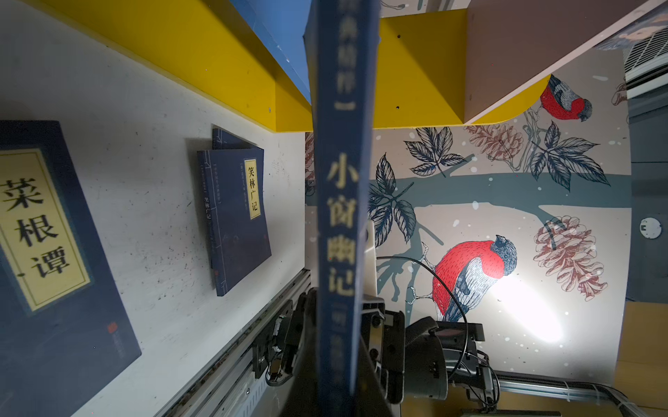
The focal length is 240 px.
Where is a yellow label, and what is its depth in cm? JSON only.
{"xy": [249, 162], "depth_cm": 38.2}
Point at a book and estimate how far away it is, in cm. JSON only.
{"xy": [68, 341], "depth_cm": 16.2}
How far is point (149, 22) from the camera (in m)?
0.223
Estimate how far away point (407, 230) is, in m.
0.774
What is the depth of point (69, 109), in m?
0.174
